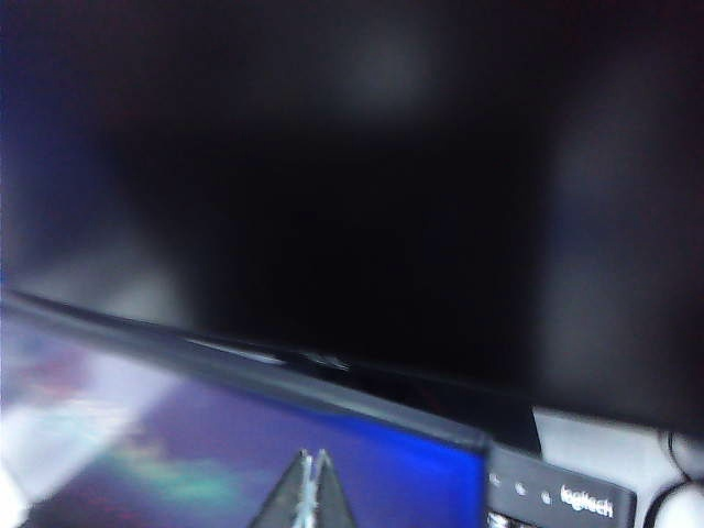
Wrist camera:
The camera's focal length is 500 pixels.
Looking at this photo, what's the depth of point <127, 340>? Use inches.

It's 6.8 inches away.

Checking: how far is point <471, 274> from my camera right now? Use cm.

23.7 centimetres, roughly.

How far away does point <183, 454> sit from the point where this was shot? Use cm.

Depth: 19.5 centimetres.

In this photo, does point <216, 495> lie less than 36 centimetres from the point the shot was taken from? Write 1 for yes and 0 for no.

1

